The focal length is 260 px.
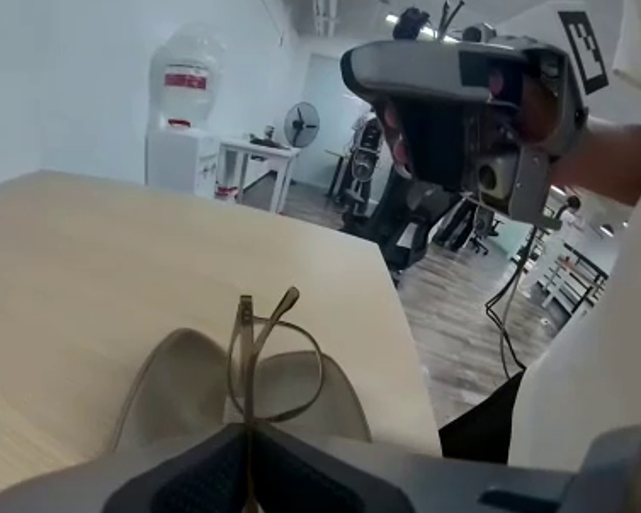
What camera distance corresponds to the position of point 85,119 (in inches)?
24.05

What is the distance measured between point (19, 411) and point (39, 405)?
0.02 m

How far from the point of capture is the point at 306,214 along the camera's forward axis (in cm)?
319.1

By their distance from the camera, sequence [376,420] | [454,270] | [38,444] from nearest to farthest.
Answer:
[38,444]
[376,420]
[454,270]

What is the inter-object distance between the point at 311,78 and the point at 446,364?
4465 millimetres

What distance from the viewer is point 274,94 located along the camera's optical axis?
10.783 feet

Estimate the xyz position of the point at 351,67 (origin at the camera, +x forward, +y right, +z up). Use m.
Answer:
(0.125, 0.021, 0.098)

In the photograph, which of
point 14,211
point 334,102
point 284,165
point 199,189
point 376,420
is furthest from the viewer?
point 334,102

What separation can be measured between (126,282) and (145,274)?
27 millimetres

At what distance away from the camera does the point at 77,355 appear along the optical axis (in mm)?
136

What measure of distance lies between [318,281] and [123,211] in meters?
0.38

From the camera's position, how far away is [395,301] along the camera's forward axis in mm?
379

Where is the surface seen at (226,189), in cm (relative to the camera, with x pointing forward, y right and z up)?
(155.9, -57.7, 44.6)

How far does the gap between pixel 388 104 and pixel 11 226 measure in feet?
1.81

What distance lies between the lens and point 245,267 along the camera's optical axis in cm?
33.3

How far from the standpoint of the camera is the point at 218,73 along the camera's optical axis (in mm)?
1024

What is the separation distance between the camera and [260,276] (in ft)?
1.07

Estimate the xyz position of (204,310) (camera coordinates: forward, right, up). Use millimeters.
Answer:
(239, -117, -54)

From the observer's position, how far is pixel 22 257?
19.6 centimetres

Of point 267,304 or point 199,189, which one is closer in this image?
point 267,304

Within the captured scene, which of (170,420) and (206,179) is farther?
(206,179)

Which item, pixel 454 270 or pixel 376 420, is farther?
pixel 454 270

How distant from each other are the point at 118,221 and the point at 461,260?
386.7 centimetres
